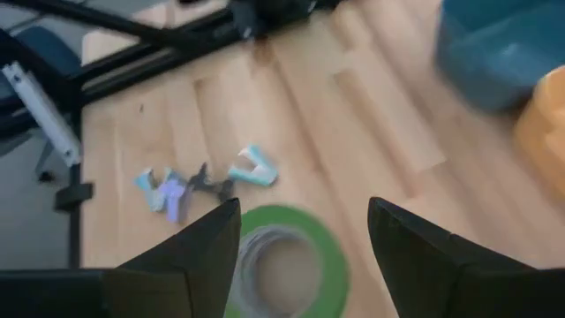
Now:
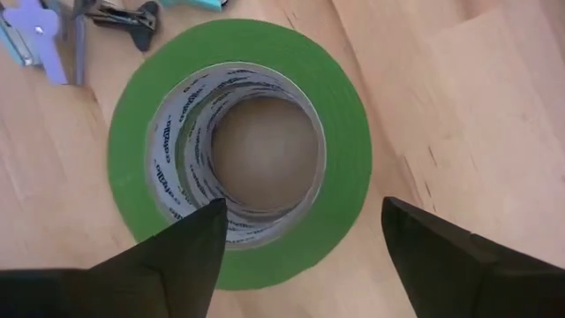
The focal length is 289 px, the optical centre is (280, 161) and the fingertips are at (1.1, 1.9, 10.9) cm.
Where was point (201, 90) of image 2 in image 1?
[258, 237]
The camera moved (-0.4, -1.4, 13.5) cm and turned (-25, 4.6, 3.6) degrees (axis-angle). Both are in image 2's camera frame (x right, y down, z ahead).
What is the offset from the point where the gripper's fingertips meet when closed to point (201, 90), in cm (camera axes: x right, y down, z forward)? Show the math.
Match in image 1: (258, 237)
Lens distortion: small
With the camera's turn undone = (258, 237) rotated by (25, -4.6, -3.6) degrees = (236, 111)
Parallax in x = 236 − 201 = 35 px
Pixels from centre = 236 − 280 = -44 px
Depth = (focal length × move right − pixels from centre × move ahead) ÷ parallax = (289 × (-0.4) − (-44) × 13.5) ÷ 35 = (-115.6 − (-594)) ÷ 35 = 478.4 ÷ 35 = 13.7 cm
Right of the camera = (x − centre x) × depth ÷ focal length = (201 − 280) × 13.7 ÷ 289 = -3.7 cm
Down from the camera = (y − centre y) × depth ÷ focal length = (90 − 161) × 13.7 ÷ 289 = -3.4 cm
Offset = (right, down, depth) − fingertips = (-3.7, -3.4, 13.7) − (1.1, 1.9, 10.9) = (-4.8, -5.3, 2.8) cm
Is that point where the fingertips would close? no
